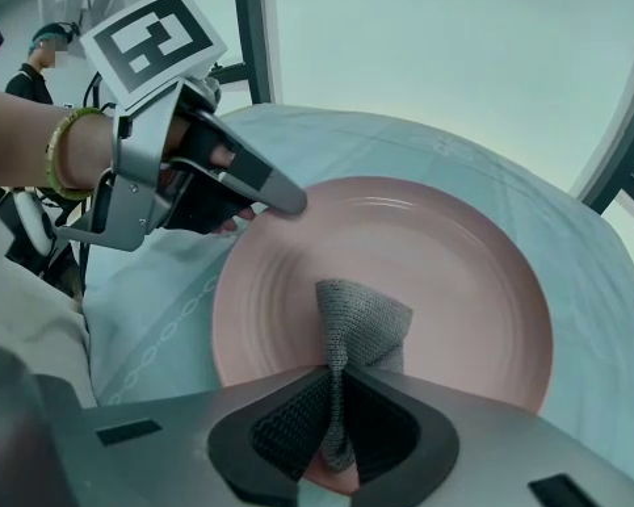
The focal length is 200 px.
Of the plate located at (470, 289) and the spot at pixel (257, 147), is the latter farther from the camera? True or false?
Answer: true
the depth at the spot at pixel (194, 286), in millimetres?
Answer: About 169 mm from the camera.
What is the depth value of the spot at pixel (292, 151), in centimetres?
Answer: About 33.8 cm.
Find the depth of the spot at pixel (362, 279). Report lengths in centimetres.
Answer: Roughly 15.9 cm.
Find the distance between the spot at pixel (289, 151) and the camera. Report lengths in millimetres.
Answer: 338 mm.
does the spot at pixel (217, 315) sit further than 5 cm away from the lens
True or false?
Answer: true
